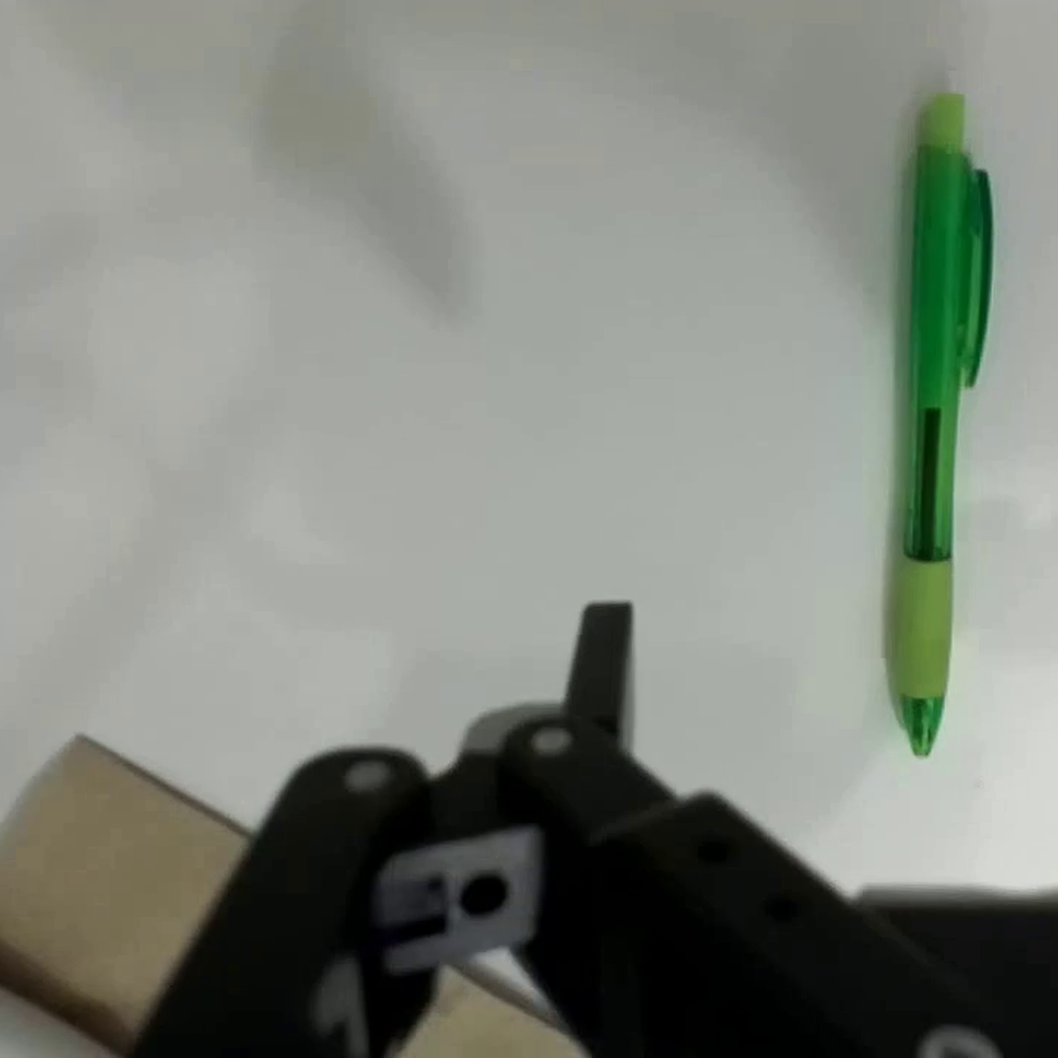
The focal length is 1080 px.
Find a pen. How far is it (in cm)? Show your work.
Position in the image: (938, 322)
Endpoints: (924, 756), (954, 94)
Apparent size = sqrt((954 - 924)**2 + (756 - 94)**2) = 663 px
Physical size ~ 14.0 cm
Depth = focal length * physical size / apparent size = 1080 * 14.0 / 663 = 22.8 cm
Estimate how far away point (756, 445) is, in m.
0.22
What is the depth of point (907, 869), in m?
0.26
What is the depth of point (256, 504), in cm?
22.7
